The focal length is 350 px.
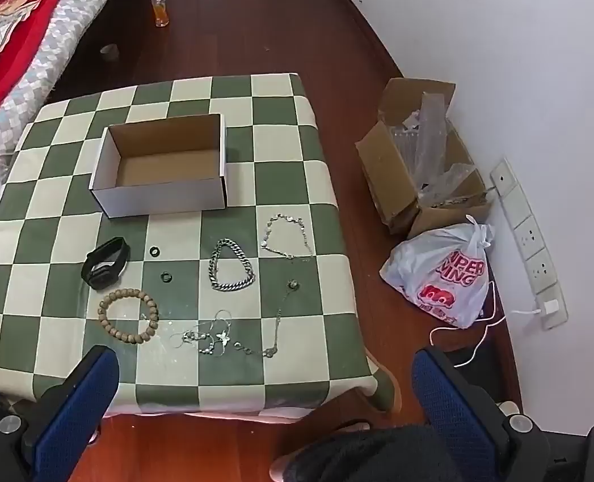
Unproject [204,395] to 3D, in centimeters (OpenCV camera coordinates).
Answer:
(-10.4, 17.8, 36.5)

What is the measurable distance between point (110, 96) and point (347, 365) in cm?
64.4

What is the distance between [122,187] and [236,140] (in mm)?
212

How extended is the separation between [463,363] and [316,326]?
0.627 metres

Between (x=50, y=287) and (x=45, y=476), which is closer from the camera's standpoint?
(x=45, y=476)

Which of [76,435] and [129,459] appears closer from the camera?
[76,435]

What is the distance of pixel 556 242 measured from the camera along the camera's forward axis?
65.0 centimetres

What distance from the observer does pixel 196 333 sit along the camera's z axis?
399mm

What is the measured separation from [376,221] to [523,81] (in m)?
0.604

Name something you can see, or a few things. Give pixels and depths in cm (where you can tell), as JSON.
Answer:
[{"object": "thick silver chain", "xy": [231, 266]}, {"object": "white plastic bag", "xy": [444, 274], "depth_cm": 79.2}, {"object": "checkered table", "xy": [41, 272], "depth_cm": 40.5}, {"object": "open carton", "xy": [424, 153], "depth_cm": 100.1}, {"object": "wooden bead bracelet", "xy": [129, 317]}, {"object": "wall power strip", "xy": [532, 243], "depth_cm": 73.1}]

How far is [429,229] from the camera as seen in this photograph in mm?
890

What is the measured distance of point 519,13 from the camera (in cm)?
60.5

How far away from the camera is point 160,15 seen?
4.776ft

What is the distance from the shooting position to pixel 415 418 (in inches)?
31.32

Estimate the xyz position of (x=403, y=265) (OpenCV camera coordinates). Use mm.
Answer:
(276, 63, 876)

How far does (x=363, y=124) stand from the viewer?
125.2cm

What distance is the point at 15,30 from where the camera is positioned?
66.0 centimetres

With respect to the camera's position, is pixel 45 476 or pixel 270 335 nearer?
pixel 45 476
